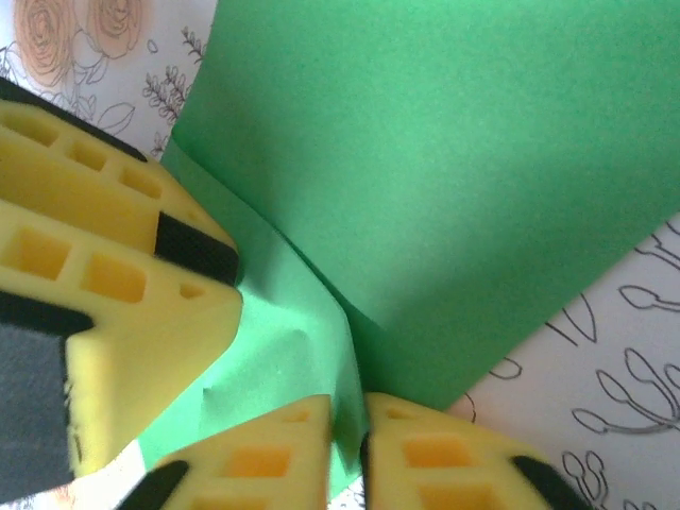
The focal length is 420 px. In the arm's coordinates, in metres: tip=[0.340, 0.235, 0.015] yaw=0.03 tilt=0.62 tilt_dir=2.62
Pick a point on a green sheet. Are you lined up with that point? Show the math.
Green sheet: pixel (459, 159)
Spot straight below the gripper: (348, 412)
Error right in the image ≈ 0.024 m
Error up in the image ≈ 0.054 m
Image right, in the arm's axes = (cos(yaw), sin(yaw)) = (cos(0.03), sin(0.03)) = (1.000, 0.030)
Image up, in the arm's axes = (-sin(yaw), cos(yaw)) = (-0.030, 1.000)
Move = error right × image right + error up × image up = 0.024 × (1.000, 0.030) + 0.054 × (-0.030, 1.000) = (0.022, 0.055) m
New position = tip + move = (0.340, 0.235) + (0.022, 0.055) = (0.362, 0.290) m
Distance to move = √(0.022² + 0.055²) = 0.059 m
Lined up (within 0.02 m)? 0.059 ≥ 0.02, so no
